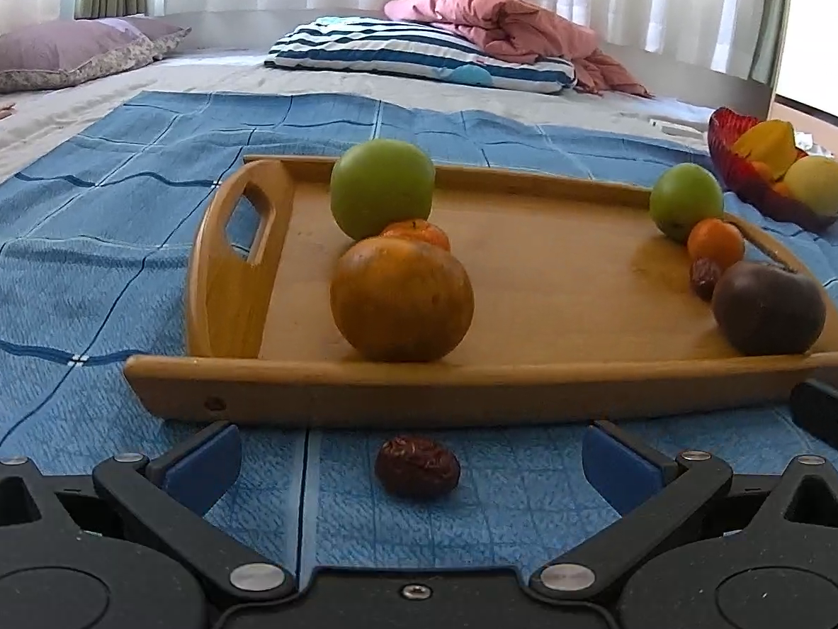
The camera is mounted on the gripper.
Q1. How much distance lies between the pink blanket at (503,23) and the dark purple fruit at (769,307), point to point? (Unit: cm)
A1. 105.5cm

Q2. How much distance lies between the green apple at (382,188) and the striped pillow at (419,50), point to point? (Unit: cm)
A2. 93.1cm

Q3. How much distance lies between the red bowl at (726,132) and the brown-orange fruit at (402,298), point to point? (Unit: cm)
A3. 60.2cm

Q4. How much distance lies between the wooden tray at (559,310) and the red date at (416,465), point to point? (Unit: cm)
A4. 13.6cm

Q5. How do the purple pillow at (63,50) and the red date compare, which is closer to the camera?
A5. the red date

